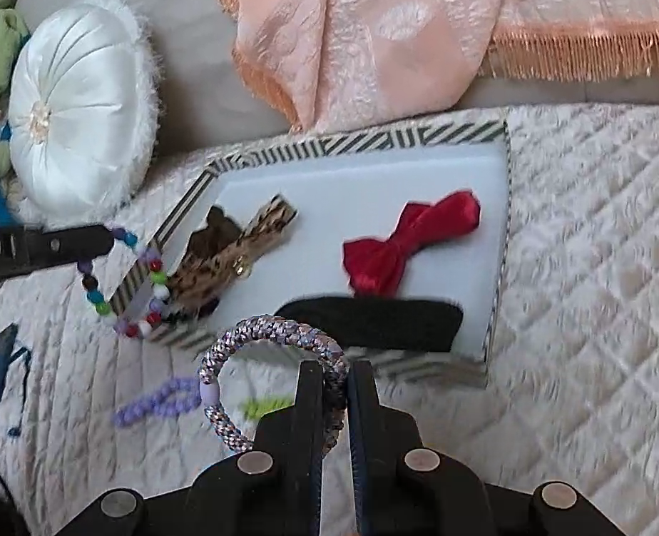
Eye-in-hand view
**Give the depth of the point at (324, 312) relative to the camera.
1. 180 mm 2. 260 mm**
2

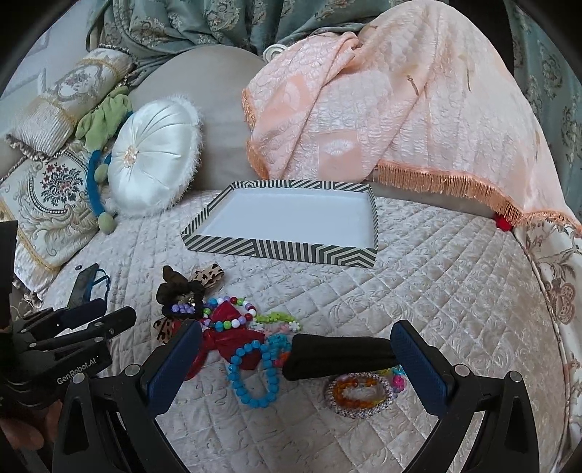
**Give the depth of the point at (207, 376) relative to the camera.
1. 208 mm 2. 327 mm 3. 85 mm 4. 133 mm**
1

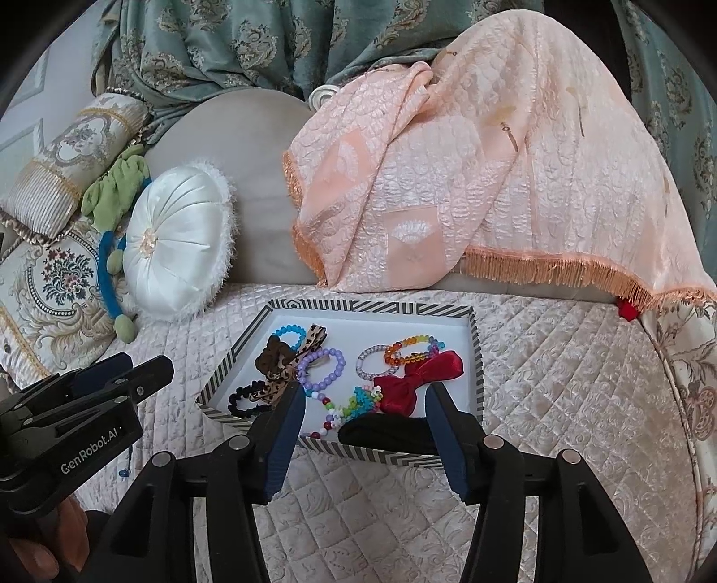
**Give the depth of the point at (326, 429) relative to the camera.
1. 544 mm 2. 1027 mm 3. 289 mm**
3

